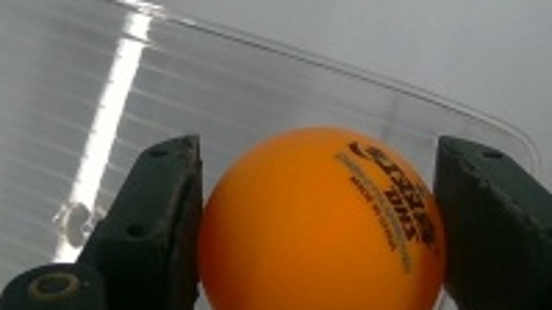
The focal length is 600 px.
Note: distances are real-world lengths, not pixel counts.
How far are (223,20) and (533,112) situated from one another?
12.2 cm

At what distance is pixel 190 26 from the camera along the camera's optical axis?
0.235 metres

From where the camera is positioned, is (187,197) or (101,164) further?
(101,164)

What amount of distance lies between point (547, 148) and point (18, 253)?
211mm

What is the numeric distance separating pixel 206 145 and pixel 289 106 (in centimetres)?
3.6

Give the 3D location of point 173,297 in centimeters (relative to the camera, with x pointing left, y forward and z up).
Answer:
(1.3, 7.6, -1.8)

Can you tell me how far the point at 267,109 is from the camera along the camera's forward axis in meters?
0.232

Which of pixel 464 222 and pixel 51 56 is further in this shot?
pixel 51 56

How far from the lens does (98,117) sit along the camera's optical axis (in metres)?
0.238

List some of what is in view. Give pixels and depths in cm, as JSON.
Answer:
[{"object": "orange ping-pong ball", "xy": [317, 247], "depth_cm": 7.4}]

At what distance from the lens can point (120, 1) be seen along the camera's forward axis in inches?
9.35

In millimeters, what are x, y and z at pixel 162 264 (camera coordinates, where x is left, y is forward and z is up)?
(14, 73, -13)

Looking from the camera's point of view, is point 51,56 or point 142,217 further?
point 51,56

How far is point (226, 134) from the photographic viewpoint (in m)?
0.234

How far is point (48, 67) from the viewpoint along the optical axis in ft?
0.787

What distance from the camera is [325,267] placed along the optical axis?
0.074m

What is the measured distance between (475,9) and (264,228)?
0.177 metres

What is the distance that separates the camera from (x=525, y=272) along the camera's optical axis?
0.073m
